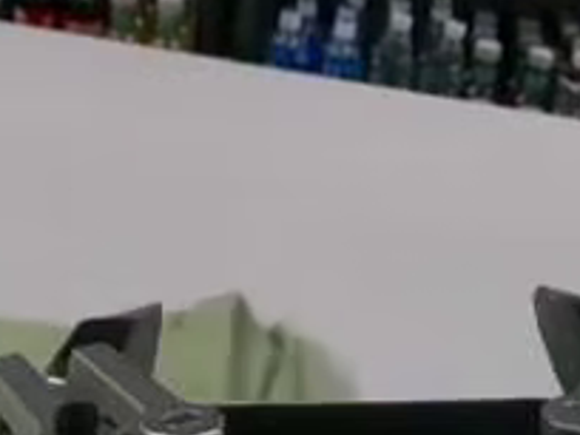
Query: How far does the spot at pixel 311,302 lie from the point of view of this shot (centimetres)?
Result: approx. 44.1 cm
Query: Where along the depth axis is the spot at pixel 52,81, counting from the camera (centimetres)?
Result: approx. 59.5 cm
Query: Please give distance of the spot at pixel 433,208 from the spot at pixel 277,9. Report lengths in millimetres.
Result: approx. 944 mm
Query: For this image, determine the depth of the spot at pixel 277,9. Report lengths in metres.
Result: approx. 1.407 m
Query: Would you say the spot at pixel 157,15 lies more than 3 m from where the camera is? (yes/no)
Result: no
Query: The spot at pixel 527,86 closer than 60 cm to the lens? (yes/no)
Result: no
